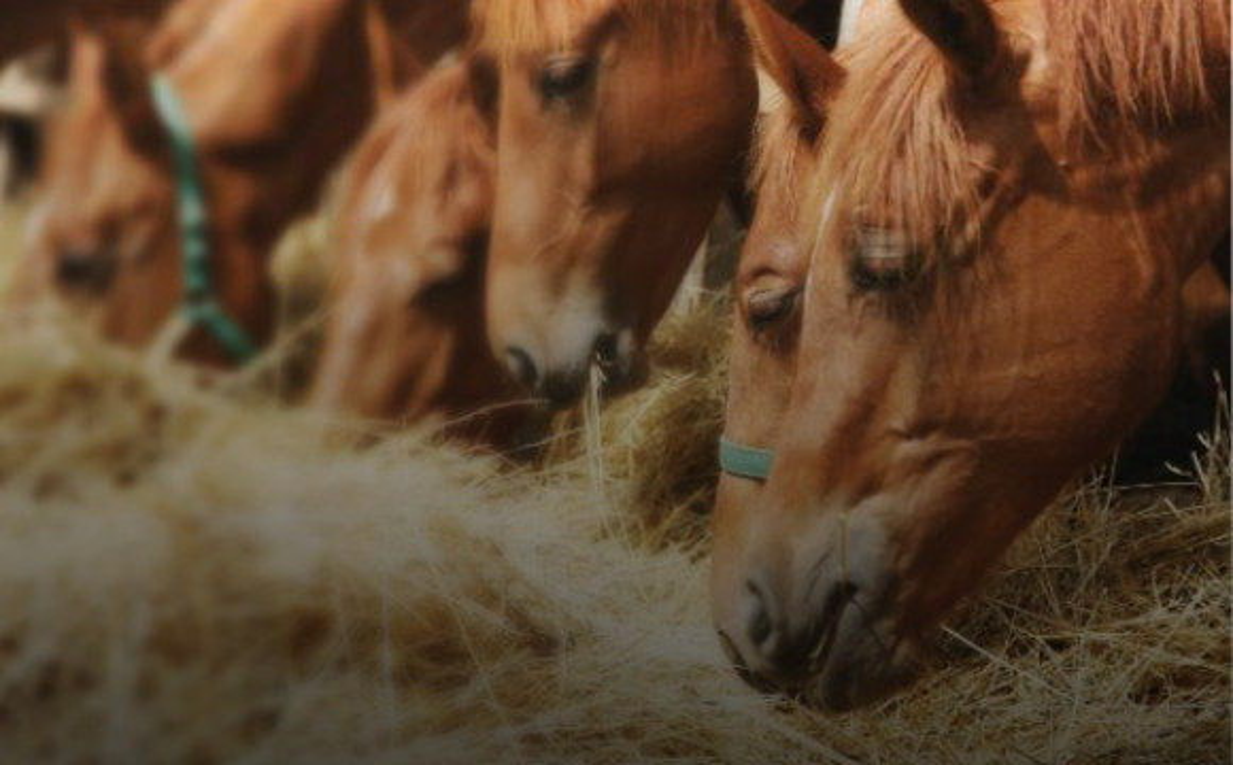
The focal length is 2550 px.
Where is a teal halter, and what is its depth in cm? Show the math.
Pixel: (196, 228)
Endpoints: (160, 75), (234, 360)
Apparent span = √((234 − 160)² + (360 − 75)²) = 294 px
Physical span ≈ 42.0 cm
Distance from the camera = focal length × physical span ÷ apparent span = 2550 × 42.0 ÷ 294 = 364.3 cm
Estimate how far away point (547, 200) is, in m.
3.876
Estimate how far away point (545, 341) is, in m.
3.863
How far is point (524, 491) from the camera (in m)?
3.907
